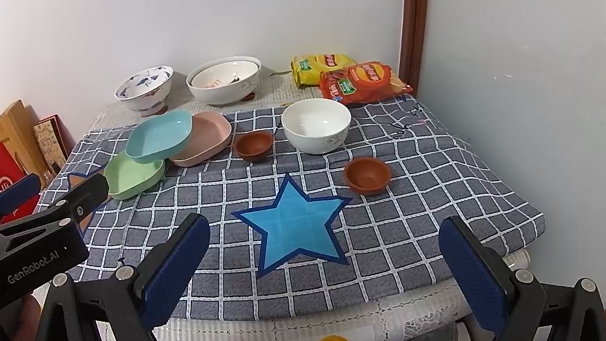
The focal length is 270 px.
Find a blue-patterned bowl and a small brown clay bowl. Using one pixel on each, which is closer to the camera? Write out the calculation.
Blue-patterned bowl: at (145, 82), depth ≈ 65.6 cm
Small brown clay bowl: at (366, 176), depth ≈ 41.8 cm
Compare the depths: 41.8 < 65.6
Answer: small brown clay bowl
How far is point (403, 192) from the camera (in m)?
0.401
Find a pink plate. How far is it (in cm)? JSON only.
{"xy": [211, 134], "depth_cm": 52.3}
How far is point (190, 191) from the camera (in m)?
0.399
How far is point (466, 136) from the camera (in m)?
0.621
